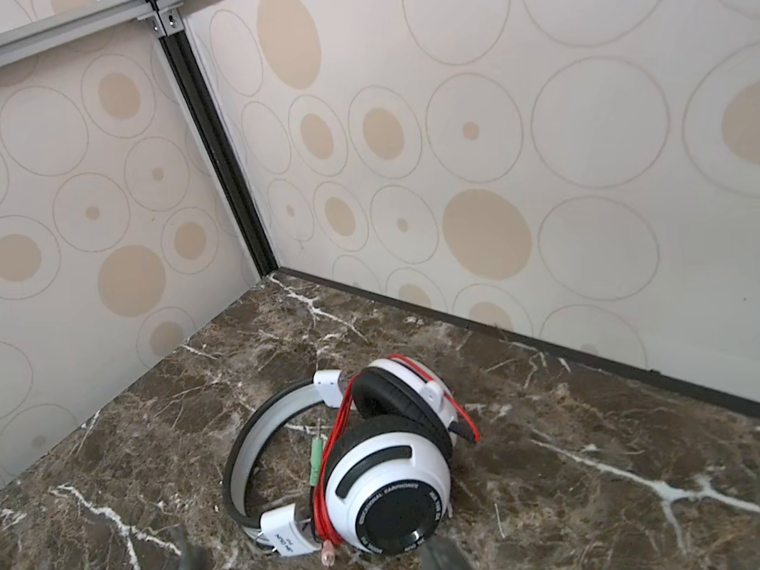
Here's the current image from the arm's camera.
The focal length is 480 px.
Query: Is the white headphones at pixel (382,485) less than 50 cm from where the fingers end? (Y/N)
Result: Y.
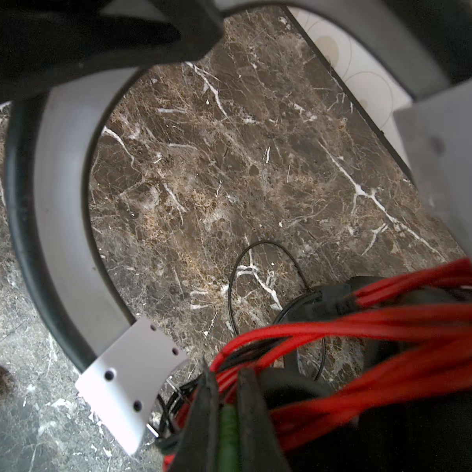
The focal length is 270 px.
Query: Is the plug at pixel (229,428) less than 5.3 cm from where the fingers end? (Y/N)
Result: Y.
